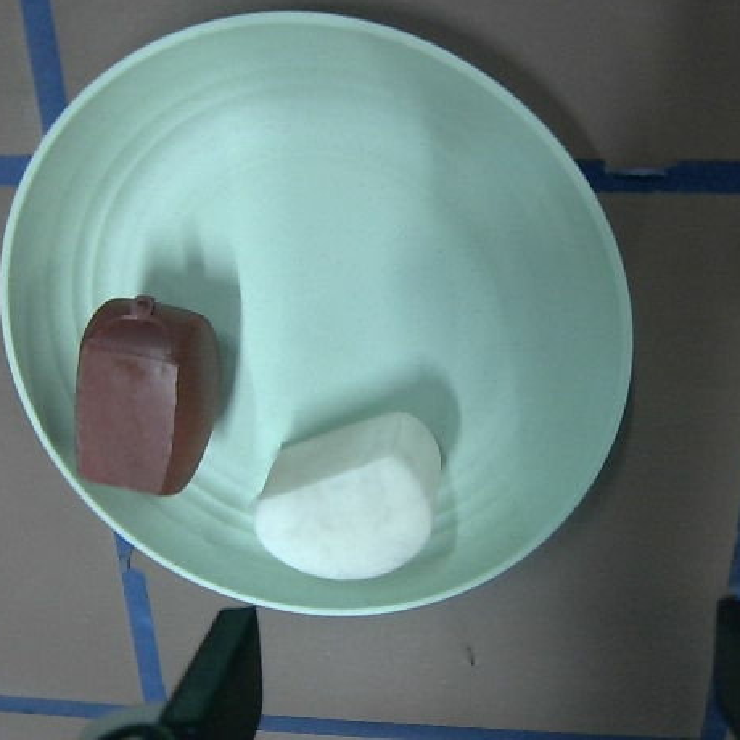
<question>Seen from the camera, does reaching the brown bun at <147, 394> from its left put the hand between the white bun at <348, 494> and the brown bun at <147, 394>?</question>
<answer>no</answer>
<question>To list the brown bun at <147, 394> ahead of the white bun at <348, 494> when naming things across the image from one edge to the other, which edge, right or left, do you begin at?</question>
<answer>left</answer>
